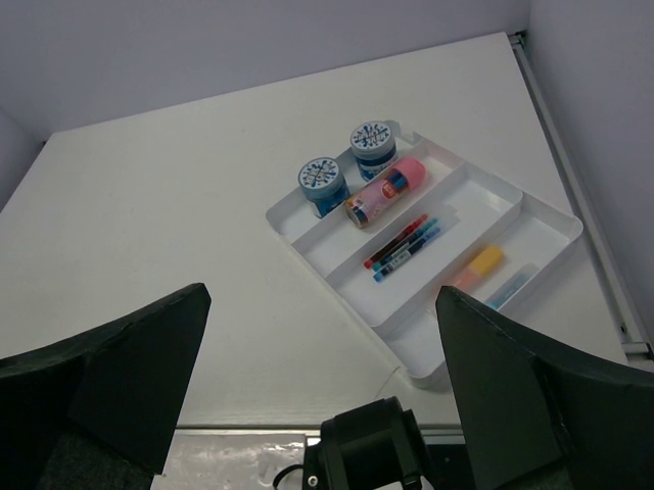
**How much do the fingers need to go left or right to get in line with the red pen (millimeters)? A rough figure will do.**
right 119

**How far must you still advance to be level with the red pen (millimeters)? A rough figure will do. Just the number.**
299

